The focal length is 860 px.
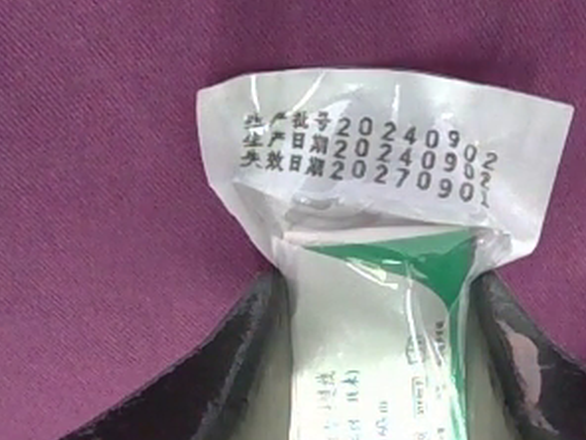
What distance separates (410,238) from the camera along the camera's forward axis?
132mm

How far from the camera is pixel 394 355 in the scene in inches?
5.34

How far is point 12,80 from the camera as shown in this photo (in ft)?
0.42

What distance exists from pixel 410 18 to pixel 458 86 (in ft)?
0.04

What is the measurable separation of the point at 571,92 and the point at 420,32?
0.03 meters

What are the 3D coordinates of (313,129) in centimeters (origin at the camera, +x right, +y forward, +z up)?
(0.4, 12.9, 1.4)

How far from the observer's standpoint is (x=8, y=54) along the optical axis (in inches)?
4.99

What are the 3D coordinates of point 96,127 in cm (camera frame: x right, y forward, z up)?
(-2.9, 13.4, 1.4)

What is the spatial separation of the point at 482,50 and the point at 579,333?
0.06 metres

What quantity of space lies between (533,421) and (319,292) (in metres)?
0.06

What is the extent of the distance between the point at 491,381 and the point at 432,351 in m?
0.04

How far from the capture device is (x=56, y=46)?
0.416 feet

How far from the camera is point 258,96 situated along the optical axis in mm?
129

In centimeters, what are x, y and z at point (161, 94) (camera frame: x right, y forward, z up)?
(-1.9, 13.1, 1.9)

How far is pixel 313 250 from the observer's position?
0.437 feet

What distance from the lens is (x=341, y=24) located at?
0.13m

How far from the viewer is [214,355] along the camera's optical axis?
0.11 metres
